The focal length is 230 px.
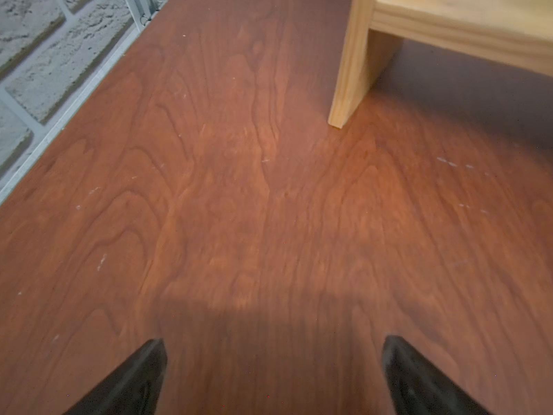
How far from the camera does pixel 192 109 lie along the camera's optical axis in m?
0.207

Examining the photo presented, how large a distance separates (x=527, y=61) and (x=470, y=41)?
2.5 centimetres

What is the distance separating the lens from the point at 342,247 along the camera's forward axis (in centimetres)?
13.7

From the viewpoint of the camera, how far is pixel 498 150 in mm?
170

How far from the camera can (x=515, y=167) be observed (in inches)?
6.40

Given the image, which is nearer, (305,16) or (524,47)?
(524,47)

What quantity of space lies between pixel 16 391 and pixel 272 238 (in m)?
0.140

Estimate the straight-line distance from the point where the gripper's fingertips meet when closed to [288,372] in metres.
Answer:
0.023

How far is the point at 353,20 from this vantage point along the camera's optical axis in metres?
0.134

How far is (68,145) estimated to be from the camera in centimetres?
19.1

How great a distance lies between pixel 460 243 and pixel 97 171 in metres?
0.250

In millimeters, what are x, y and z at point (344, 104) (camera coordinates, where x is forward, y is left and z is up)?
(173, -50, 70)

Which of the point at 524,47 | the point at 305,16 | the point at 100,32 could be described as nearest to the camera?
the point at 524,47

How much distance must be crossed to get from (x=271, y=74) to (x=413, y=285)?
20.6cm

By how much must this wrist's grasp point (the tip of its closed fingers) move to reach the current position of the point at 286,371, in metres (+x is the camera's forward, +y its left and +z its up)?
(0.012, -0.005, -0.018)

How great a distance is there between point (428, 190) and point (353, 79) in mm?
86

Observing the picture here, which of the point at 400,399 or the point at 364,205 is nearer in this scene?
the point at 400,399

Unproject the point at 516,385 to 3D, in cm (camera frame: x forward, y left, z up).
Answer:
(10.2, -10.7, -7.4)

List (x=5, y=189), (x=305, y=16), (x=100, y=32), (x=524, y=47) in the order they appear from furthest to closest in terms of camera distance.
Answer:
1. (x=100, y=32)
2. (x=305, y=16)
3. (x=5, y=189)
4. (x=524, y=47)

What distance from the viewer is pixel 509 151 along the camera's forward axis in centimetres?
16.9

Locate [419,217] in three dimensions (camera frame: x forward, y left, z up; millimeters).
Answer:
(146, -90, -6)

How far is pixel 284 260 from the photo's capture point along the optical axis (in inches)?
5.29

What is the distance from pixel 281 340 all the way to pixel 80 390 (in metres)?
0.095

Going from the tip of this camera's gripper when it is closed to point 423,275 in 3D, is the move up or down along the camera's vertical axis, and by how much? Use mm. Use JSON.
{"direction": "up", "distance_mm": 18}

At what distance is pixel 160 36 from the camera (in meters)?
0.276

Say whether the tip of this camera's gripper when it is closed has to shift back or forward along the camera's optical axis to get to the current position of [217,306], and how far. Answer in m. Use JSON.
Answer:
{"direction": "forward", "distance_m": 0.029}
